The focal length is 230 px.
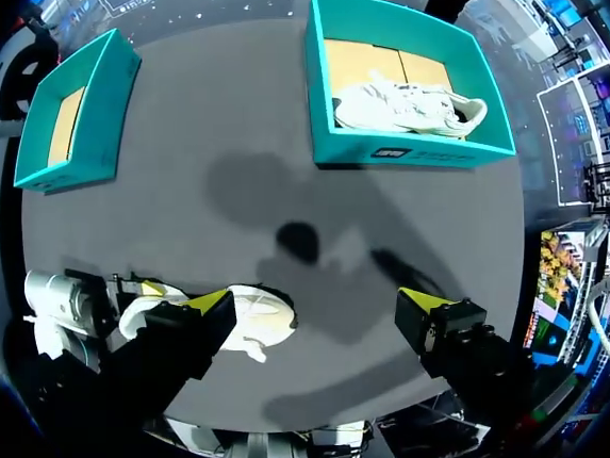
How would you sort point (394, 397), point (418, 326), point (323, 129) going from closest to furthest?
point (418, 326)
point (323, 129)
point (394, 397)

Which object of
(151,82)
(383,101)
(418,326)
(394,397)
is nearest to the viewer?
(418,326)

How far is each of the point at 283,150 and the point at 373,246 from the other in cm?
22.7

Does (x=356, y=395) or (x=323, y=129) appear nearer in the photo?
(x=323, y=129)

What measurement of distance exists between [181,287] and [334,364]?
0.32 metres

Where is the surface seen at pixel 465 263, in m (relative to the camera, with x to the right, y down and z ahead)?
(0.356, 0.085, 0.408)

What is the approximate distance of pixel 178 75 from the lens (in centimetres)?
33.7

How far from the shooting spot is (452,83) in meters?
0.38

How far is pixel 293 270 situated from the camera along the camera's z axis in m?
0.37

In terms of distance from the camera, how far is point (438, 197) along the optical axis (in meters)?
0.40

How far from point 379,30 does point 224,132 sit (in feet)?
1.26

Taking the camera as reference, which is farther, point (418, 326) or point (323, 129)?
point (323, 129)

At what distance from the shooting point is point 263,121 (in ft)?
1.18

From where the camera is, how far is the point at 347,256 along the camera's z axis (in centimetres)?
38.2

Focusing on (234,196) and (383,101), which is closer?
(383,101)

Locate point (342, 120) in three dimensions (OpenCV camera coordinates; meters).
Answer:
(0.057, -0.167, 0.318)

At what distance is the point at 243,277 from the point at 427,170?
39.9cm

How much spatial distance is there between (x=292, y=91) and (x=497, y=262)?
0.63 metres

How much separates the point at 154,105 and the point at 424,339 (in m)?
0.53

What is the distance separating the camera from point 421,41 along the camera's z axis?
1.049ft

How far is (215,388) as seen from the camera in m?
0.36

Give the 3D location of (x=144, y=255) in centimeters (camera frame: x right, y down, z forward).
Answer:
(-30.5, 5.5, 34.8)

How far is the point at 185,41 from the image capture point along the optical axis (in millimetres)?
331
